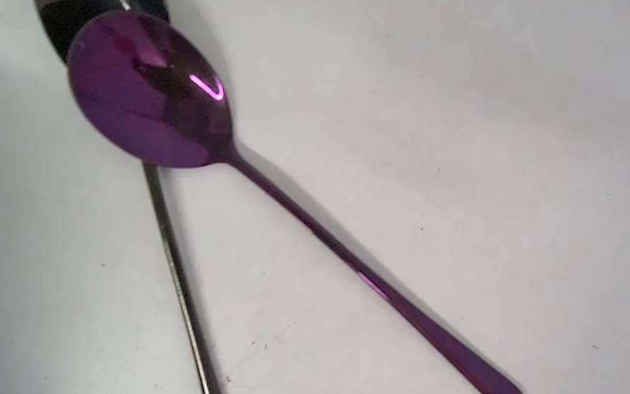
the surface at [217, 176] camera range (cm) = 17.5
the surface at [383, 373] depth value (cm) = 19.1
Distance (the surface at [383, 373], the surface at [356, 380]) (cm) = 1.1
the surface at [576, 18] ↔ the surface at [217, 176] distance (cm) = 14.6
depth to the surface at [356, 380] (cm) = 18.9
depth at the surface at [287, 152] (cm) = 17.7
